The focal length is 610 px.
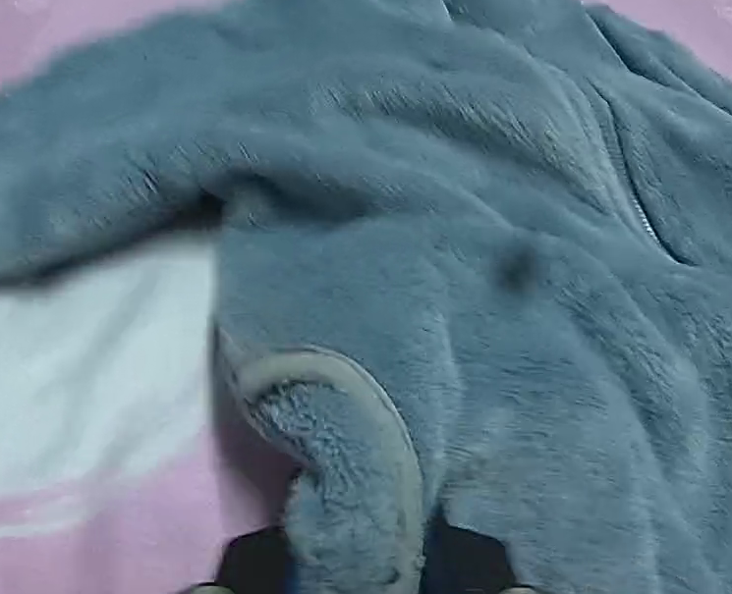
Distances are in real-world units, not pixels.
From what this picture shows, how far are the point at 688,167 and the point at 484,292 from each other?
4.93 inches

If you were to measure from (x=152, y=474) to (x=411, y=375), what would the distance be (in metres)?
0.070

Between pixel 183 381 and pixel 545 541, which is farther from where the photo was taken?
pixel 183 381

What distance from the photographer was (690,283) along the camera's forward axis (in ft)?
0.511

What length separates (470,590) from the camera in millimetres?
80

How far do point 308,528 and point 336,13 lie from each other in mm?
252

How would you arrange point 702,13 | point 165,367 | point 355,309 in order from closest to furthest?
point 355,309
point 165,367
point 702,13

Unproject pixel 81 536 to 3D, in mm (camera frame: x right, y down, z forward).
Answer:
(-69, 57, 126)

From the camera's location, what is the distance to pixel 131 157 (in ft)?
0.580

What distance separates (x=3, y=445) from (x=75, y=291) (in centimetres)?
5.4

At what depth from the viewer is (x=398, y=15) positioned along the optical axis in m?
0.272

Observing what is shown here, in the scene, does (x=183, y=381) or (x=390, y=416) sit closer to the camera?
(x=390, y=416)

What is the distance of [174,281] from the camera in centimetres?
17.6

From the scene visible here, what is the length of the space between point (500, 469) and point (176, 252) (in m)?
0.119

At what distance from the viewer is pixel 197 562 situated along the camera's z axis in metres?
0.124

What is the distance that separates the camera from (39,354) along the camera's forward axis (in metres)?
0.156

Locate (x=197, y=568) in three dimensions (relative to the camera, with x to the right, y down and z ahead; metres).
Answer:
(-0.039, 0.061, 0.123)

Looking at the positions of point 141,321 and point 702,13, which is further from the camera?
point 702,13

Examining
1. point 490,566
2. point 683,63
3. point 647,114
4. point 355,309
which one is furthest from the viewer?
point 683,63

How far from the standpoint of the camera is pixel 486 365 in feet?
0.438

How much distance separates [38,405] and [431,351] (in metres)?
0.107

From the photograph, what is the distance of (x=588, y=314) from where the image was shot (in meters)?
0.144

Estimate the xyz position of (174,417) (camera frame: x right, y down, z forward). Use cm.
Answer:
(-4.9, 3.1, 14.8)
